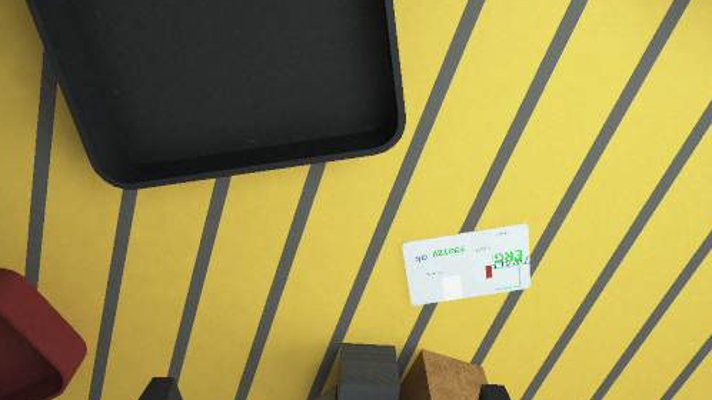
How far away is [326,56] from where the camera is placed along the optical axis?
307 mm

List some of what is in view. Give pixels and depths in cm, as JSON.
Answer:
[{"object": "cube", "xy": [368, 386], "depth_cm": 37.0}, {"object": "card", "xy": [468, 265], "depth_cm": 37.5}, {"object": "tray", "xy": [218, 52], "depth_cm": 30.5}]

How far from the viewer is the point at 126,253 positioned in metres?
0.367

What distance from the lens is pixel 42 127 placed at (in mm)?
326

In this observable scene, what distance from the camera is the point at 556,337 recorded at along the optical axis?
0.407 metres

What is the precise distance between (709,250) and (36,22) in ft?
1.439

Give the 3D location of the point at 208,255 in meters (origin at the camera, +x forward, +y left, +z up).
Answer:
(0.368, 0.102, -0.038)

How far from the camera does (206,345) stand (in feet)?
1.324

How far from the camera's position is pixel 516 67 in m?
0.315

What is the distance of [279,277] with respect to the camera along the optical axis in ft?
1.240

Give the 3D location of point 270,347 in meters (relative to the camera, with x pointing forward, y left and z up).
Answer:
(0.406, 0.064, -0.112)

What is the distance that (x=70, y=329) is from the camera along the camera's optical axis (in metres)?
0.392
